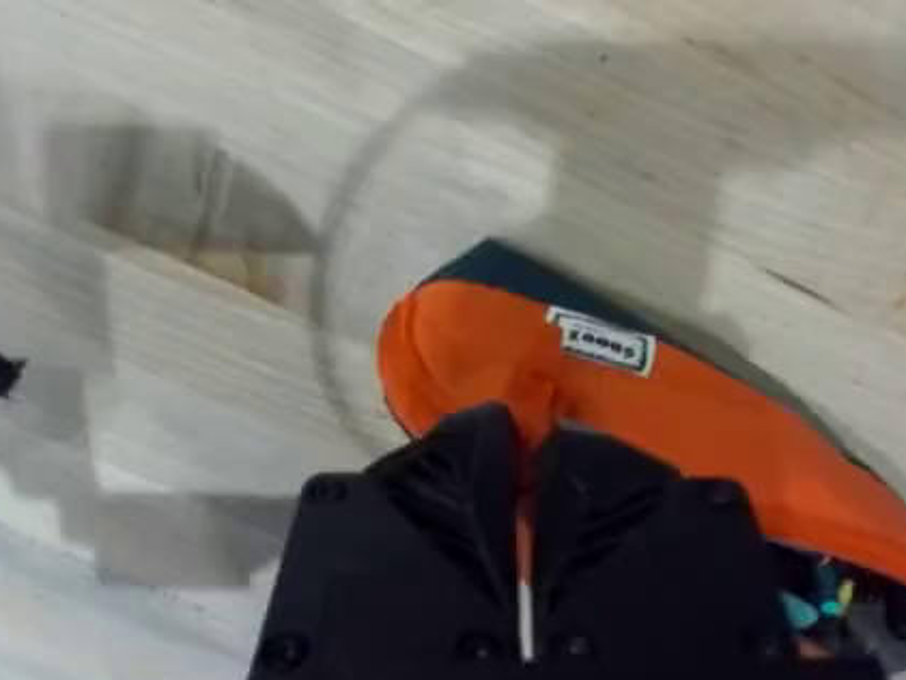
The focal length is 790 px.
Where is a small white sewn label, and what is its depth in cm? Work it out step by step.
Location: (620, 347)
Opposite edges: (560, 329), (652, 358)
Span in the image = √((652 − 560)² + (358 − 329)²) = 96 px
Real span ≈ 3.2 cm
Distance from the camera = focal length × real span ÷ span in the image = 790 × 3.2 ÷ 96 = 26.3 cm
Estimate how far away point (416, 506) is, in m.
0.136
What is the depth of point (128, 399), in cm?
31.2
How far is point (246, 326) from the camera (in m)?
0.303
